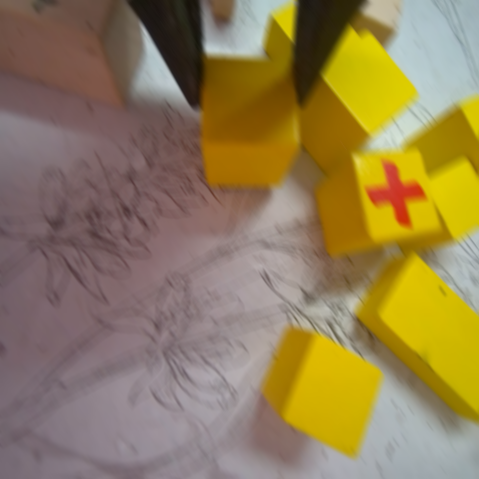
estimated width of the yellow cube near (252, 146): 3 cm
